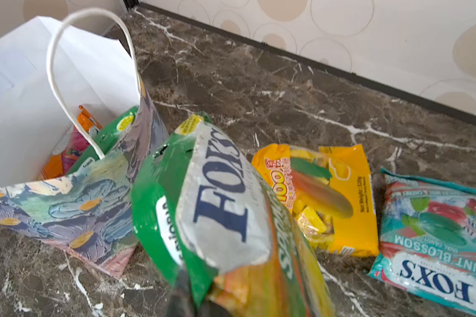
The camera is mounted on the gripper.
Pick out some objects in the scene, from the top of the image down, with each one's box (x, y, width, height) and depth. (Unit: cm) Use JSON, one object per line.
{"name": "orange candy bag", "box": [38, 106, 65, 75], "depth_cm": 39.7}
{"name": "yellow candy bag", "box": [252, 144, 126, 113], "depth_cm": 36.1}

